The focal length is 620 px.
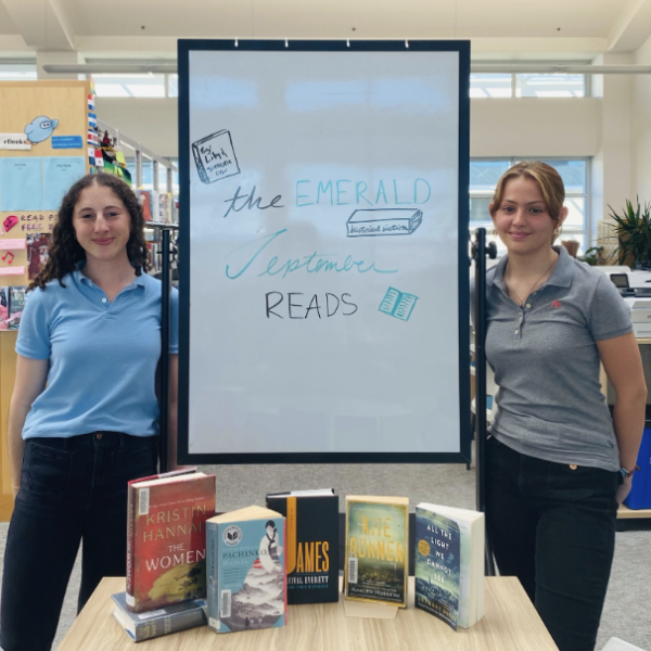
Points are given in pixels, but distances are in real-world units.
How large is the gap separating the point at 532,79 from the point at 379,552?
10.2 m

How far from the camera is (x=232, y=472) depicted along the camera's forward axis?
162 inches

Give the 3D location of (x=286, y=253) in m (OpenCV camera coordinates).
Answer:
(-0.09, -0.16, 1.41)

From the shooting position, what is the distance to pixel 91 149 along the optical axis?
3.17 m

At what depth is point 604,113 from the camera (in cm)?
958

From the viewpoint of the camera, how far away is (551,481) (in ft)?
4.63

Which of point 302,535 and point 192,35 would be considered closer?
point 302,535

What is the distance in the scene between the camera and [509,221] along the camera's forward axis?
148cm

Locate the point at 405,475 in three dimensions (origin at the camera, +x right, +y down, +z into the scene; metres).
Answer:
(0.52, 0.98, 4.05)

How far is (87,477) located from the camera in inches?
58.3

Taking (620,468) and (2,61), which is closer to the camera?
(620,468)

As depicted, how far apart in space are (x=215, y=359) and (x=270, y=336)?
0.14 metres

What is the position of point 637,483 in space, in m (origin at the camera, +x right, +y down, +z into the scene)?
(1.57, 0.79, 3.13)

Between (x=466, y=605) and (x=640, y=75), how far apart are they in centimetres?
1014

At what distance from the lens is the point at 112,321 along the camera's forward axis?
1.51 meters

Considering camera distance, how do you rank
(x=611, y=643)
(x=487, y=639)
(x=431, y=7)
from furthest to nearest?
(x=431, y=7) → (x=611, y=643) → (x=487, y=639)

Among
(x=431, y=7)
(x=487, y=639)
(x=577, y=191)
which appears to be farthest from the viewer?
(x=577, y=191)

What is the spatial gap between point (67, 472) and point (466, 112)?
1.24m

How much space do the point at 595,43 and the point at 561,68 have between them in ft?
1.98

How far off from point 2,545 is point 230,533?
97.5 inches

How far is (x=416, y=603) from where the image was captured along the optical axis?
1.17 meters

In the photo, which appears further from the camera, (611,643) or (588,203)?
(588,203)

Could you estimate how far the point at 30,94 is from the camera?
10.4ft
